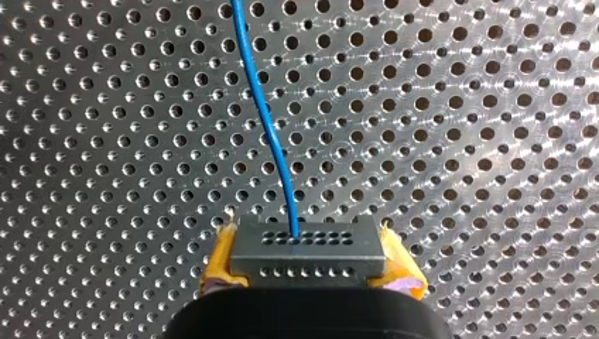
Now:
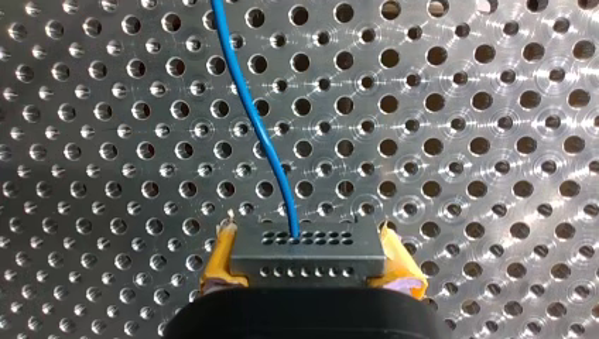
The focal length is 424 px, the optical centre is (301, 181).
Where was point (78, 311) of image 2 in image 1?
[125, 236]
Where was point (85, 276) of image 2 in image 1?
[130, 208]
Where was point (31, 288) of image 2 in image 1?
[87, 219]
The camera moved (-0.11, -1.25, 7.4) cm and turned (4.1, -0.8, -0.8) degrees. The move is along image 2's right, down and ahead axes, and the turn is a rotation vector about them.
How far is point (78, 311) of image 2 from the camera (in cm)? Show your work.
In image 1: (125, 236)
Lens distortion: small
With the camera's turn undone = (125, 236) rotated by (-4.1, 0.8, 0.8) degrees = (129, 264)
Parallax in x = 129 - 78 = 51 px
Pixels from centre = 129 - 301 = -172 px
Depth = (focal length * move right - pixels from centre * move ahead) / parallax = (424 * (-0.11) - (-172) * 7.4) / 51 = (-46.64 - (-1272.8)) / 51 = 1226.16 / 51 = 24.0 cm
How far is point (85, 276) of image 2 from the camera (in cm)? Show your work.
In image 1: (130, 208)
Lens distortion: small
With the camera's turn undone = (130, 208) rotated by (-4.1, 0.8, 0.8) degrees = (135, 236)
Parallax in x = 135 - 85 = 50 px
Pixels from centre = 135 - 301 = -166 px
Depth = (focal length * move right - pixels from centre * move ahead) / parallax = (424 * (-0.11) - (-166) * 7.4) / 50 = (-46.64 - (-1228.4)) / 50 = 1181.76 / 50 = 23.6 cm
